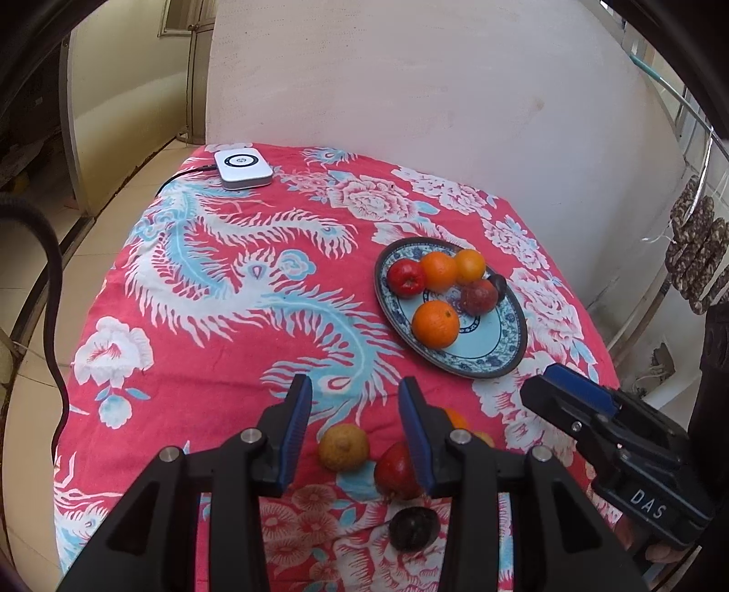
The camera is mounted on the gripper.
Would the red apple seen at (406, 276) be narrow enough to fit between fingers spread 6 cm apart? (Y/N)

Y

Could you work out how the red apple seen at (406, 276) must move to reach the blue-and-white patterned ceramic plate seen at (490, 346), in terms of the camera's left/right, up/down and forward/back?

7.5 cm to the right, 5.4 cm down, 1.0 cm forward

